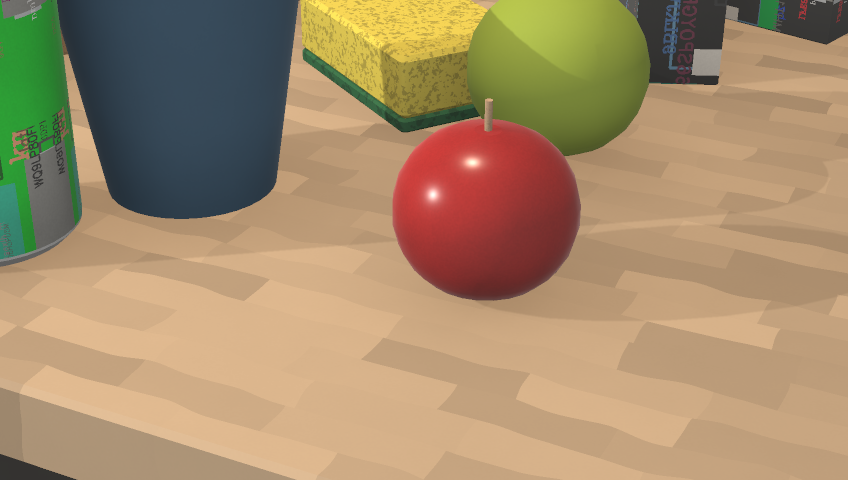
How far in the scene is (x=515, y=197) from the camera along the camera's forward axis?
1.413 feet

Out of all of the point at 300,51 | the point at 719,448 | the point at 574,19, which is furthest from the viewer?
the point at 300,51

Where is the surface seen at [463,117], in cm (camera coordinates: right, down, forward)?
(1.7, -5.2, 59.4)

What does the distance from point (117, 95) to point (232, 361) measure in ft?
0.38

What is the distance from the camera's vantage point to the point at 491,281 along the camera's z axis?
1.442 feet

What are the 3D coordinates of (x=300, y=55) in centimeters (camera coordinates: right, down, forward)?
(-5.8, -8.7, 66.3)

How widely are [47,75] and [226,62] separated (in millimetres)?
59

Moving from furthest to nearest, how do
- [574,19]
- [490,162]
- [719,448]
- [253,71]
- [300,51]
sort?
[300,51], [574,19], [253,71], [490,162], [719,448]

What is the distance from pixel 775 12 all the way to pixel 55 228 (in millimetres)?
377

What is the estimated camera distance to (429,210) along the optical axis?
43.5 cm

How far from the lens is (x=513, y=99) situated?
1.743 ft

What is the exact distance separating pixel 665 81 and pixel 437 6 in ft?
0.35

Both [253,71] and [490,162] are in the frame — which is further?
[253,71]

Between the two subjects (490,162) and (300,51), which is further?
(300,51)

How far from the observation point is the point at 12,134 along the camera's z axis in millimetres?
461

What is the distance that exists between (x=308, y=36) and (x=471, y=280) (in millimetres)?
239

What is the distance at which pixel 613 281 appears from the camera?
476 mm

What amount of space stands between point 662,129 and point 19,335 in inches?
11.00

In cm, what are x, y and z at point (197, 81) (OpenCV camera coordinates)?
(-7.7, -5.4, 48.2)

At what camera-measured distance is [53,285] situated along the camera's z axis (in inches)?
18.57

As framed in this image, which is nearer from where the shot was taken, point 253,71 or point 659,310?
point 659,310

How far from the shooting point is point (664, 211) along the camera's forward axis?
52.2 centimetres

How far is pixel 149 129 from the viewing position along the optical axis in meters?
0.49
